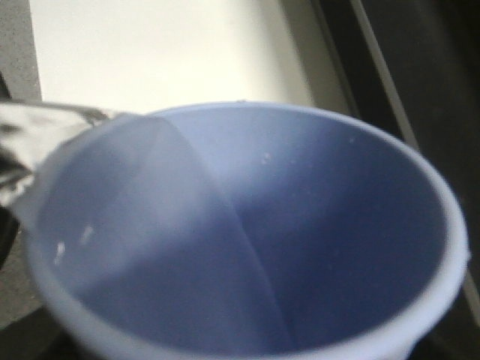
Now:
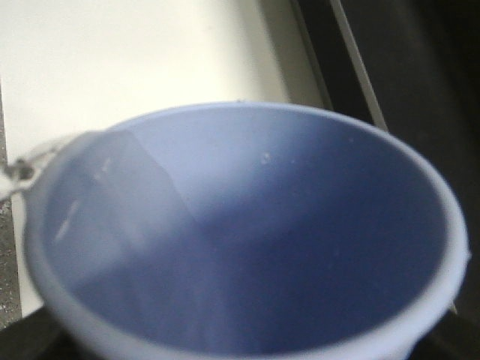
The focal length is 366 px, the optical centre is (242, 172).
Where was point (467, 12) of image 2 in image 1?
out of view
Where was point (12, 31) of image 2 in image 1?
[45, 36]
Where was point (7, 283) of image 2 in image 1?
hidden
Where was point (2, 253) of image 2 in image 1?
hidden
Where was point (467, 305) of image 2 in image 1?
out of view
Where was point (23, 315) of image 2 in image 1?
hidden
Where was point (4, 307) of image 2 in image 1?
hidden
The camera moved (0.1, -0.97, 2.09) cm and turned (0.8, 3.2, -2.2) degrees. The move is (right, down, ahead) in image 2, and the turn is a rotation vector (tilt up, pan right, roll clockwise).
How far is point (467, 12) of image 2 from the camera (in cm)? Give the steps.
Match in image 1: out of view, so can't triangulate
Depth ~ 27.8 cm
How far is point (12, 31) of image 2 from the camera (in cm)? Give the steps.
Match in image 1: (45, 36)
Lens distortion: small
Without the rotation = (45, 36) rotated by (-0.8, -3.2, 2.2) degrees = (24, 29)
Shift in x = 24 - 12 = 12 px
Pixels from centre = 24 - 242 = -218 px
Depth = (focal length * move right - pixels from centre * move ahead) / shift = (366 * 0.1 - (-218) * 2.09) / 12 = (36.6 - (-455.62)) / 12 = 492.22 / 12 = 41.0 cm
